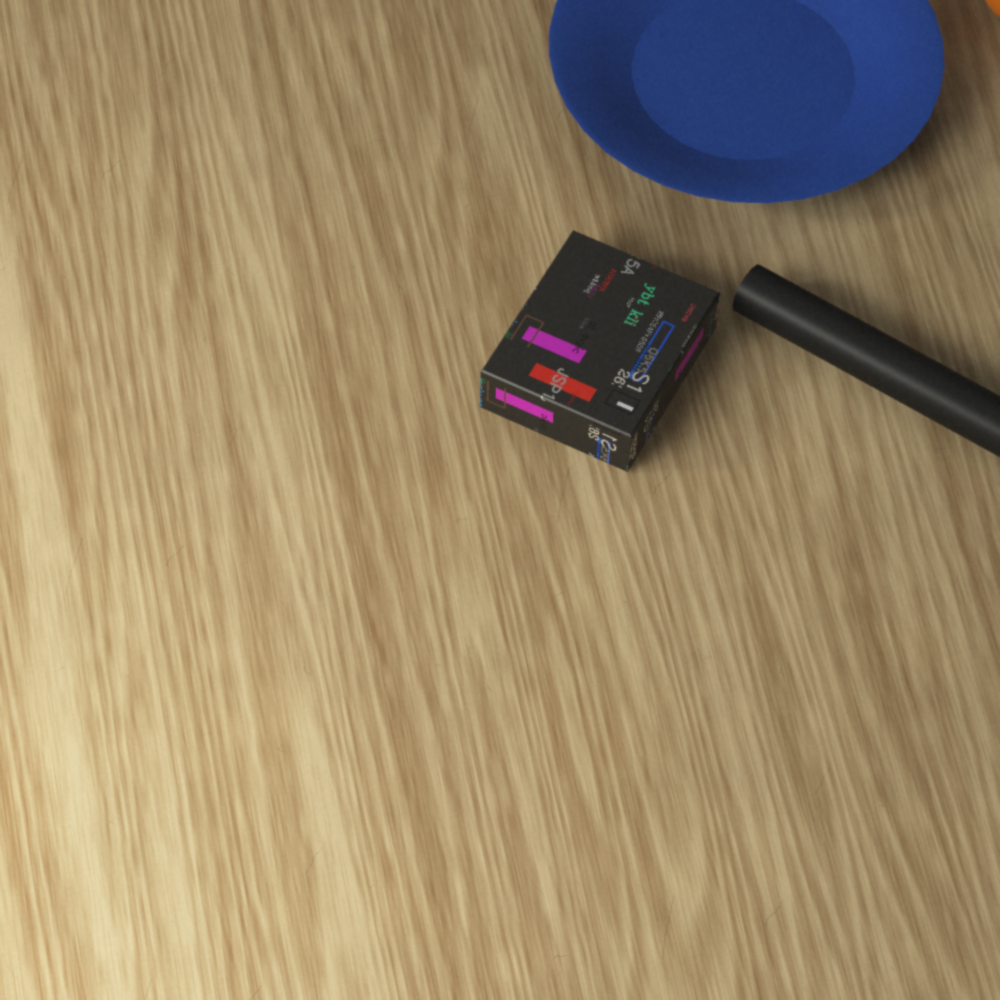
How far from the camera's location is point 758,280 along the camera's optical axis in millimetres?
1732

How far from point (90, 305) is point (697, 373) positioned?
286 millimetres

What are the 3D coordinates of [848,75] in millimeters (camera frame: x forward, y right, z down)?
(1831, 171, -208)

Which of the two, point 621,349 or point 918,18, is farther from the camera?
point 918,18

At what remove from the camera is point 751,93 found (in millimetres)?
1823

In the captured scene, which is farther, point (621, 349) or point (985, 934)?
point (621, 349)

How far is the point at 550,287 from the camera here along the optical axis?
172.2 centimetres

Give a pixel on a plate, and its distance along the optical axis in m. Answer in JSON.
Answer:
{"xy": [749, 89], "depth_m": 1.824}

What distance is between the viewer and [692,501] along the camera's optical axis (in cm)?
169.4

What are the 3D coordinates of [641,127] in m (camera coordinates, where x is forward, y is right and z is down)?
(1.804, 0.068, -0.180)

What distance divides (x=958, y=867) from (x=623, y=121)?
42.2 centimetres

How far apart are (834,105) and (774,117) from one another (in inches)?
1.21

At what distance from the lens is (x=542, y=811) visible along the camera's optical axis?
1.603 metres

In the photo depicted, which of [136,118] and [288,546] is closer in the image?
[288,546]

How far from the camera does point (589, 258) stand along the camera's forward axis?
1.732 metres

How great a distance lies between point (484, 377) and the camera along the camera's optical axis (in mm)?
1698

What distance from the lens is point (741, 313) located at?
1.741 metres

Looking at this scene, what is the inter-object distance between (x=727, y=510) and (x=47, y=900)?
357 millimetres
